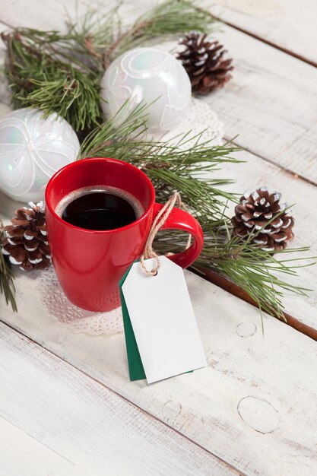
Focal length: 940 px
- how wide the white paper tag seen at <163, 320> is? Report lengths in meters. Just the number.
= 0.045
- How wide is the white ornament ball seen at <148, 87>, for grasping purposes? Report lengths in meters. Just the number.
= 0.077
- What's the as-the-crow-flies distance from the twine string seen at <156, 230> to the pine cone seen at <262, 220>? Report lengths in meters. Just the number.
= 0.122
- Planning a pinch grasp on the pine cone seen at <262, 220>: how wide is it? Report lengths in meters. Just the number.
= 0.053
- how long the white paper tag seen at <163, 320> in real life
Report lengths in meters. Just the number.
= 0.086
